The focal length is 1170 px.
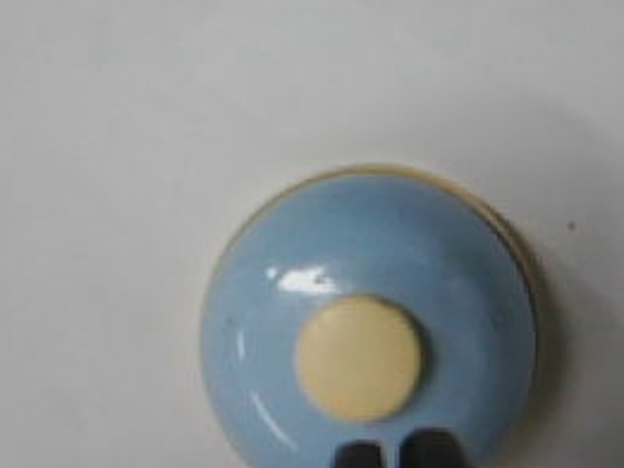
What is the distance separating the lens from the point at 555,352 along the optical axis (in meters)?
0.221

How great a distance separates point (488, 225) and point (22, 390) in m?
0.095

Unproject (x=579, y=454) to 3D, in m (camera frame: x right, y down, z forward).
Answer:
(0.051, 0.042, 0.221)

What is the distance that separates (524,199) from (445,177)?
0.051ft

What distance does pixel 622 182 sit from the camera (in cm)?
21.9

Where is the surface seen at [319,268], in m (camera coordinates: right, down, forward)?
(0.001, 0.006, 0.190)

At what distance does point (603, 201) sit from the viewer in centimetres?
22.0

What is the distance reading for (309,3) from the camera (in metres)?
0.225

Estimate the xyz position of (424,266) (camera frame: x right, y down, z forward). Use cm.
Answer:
(1.8, 0.5, 18.8)

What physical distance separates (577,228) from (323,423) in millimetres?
66

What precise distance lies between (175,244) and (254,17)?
0.151ft

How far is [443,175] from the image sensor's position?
0.223 m

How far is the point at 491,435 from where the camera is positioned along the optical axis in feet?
0.636

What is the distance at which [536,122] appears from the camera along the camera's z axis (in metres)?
0.221

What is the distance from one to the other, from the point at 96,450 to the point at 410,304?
0.078 m

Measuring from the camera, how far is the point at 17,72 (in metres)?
0.231

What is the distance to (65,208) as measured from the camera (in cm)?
23.0

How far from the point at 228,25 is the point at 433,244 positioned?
66 millimetres

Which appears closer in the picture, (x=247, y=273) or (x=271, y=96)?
(x=247, y=273)

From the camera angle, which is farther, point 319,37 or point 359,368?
point 319,37
